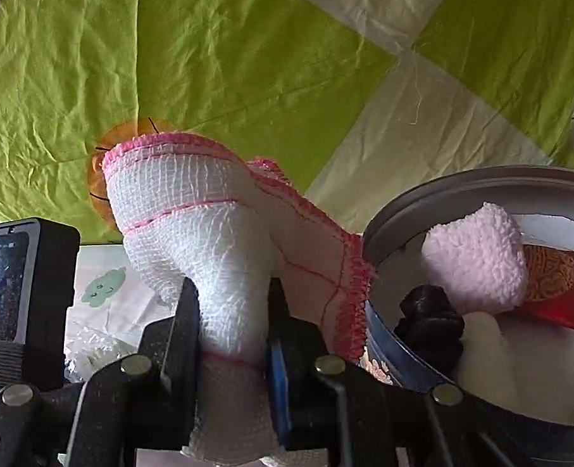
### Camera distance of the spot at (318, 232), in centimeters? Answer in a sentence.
The spot at (318, 232) appears at a camera distance of 13.4 cm.

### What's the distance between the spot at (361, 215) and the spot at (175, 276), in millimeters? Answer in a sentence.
The segment joining the spot at (361, 215) and the spot at (175, 276) has a length of 293 mm.

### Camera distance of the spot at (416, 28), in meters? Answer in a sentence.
The spot at (416, 28) lies at roughly 0.270 m from the camera.

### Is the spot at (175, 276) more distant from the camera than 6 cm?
yes

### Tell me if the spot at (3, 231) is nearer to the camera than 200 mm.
yes

